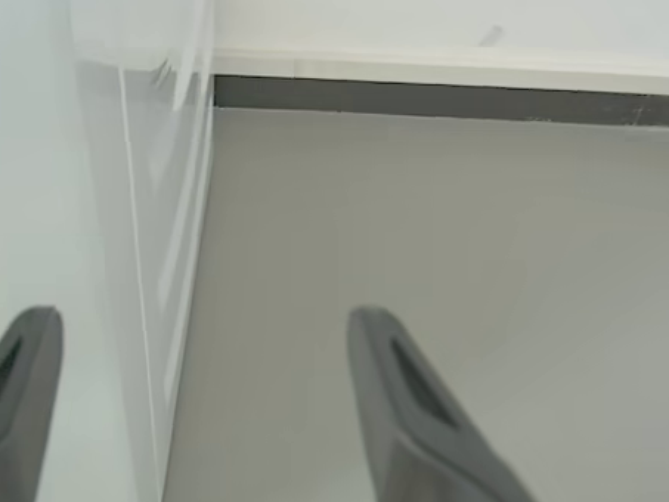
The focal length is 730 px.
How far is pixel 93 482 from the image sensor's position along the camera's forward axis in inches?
14.72

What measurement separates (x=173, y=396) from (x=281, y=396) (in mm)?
104

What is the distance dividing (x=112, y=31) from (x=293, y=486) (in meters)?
0.395

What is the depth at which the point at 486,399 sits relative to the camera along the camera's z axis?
63.0cm

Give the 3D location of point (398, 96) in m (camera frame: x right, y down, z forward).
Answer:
(0.070, -0.182, 0.903)

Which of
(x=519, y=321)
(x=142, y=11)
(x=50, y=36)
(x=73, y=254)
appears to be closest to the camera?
(x=50, y=36)

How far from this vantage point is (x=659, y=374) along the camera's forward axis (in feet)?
2.201

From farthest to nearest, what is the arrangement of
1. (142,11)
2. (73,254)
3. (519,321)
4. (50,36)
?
(519,321) > (142,11) > (73,254) > (50,36)

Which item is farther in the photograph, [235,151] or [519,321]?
[235,151]

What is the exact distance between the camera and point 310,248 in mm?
742

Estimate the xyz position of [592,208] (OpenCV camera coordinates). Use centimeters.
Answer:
(26.4, -4.3, 82.5)

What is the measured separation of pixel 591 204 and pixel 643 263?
9.0 cm

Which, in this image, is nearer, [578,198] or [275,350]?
[275,350]

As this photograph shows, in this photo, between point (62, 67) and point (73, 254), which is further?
point (73, 254)

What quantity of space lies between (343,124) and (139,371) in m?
0.600

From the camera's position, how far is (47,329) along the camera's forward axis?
99 millimetres

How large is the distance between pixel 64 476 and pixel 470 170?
1.980 feet

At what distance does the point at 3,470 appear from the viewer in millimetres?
78

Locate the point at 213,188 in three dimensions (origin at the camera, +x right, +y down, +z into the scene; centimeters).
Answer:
(-13.4, -6.9, 79.4)

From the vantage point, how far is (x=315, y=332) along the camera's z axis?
2.166 ft

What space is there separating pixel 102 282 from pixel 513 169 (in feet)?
2.182

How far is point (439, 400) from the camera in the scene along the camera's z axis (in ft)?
0.314

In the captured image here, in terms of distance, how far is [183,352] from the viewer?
23.96 inches
